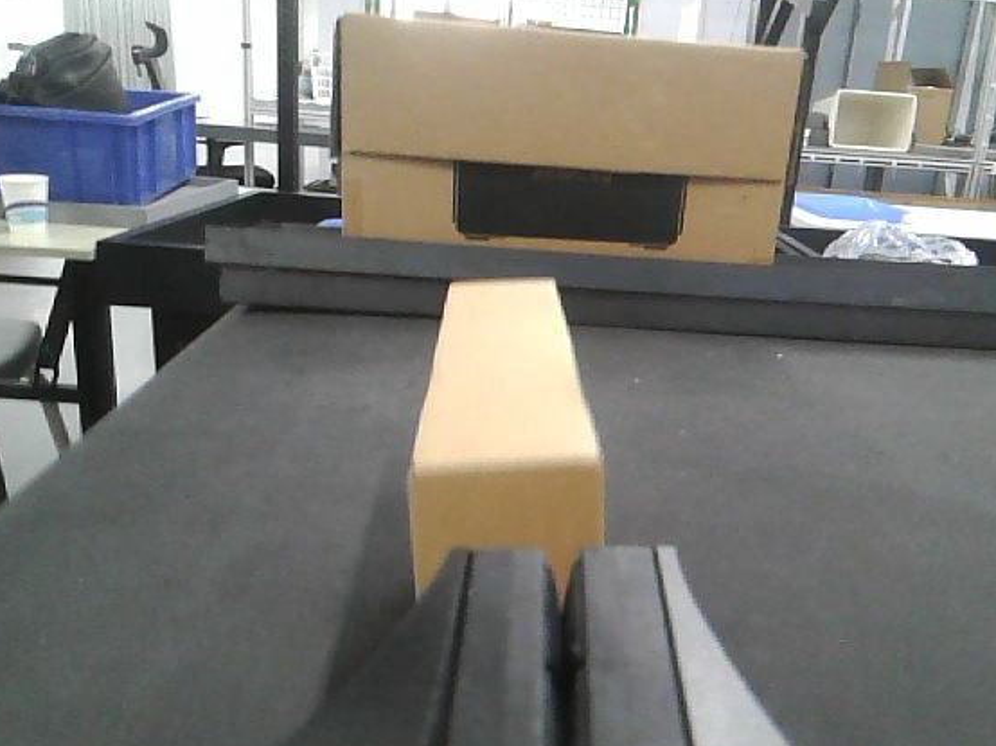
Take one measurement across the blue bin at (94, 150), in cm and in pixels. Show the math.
Physical size ≈ 15.3 cm
Endpoints: (94, 112), (94, 202)
Apparent size = 202 - 112 = 90 px
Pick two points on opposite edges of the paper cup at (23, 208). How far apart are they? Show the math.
Physical size ≈ 8.9 cm
Endpoints: (23, 175), (23, 230)
Apparent size = 230 - 175 = 55 px
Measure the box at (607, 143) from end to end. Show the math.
Physical size ≈ 46.5 cm
Endpoints: (342, 124), (786, 157)
Apparent size = √((786 - 342)² + (157 - 124)²) = 445 px
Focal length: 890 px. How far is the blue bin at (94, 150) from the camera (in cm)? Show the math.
Depth = focal length · physical size / apparent size = 890 · 15.3 / 90 = 151.3 cm
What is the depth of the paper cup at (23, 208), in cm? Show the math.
Depth = focal length · physical size / apparent size = 890 · 8.9 / 55 = 144.0 cm
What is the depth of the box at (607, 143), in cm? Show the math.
Depth = focal length · physical size / apparent size = 890 · 46.5 / 445 = 93.0 cm
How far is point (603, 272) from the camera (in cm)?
93.8
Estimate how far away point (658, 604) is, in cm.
10.6
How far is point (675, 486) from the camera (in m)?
0.596
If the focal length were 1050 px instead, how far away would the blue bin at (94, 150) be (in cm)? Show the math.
Depth = focal length · physical size / apparent size = 1050 · 15.3 / 90 = 178.5 cm
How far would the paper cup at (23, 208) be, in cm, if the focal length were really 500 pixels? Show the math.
Depth = focal length · physical size / apparent size = 500 · 8.9 / 55 = 80.9 cm
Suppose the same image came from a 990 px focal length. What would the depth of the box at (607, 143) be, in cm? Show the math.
Depth = focal length · physical size / apparent size = 990 · 46.5 / 445 = 103.4 cm
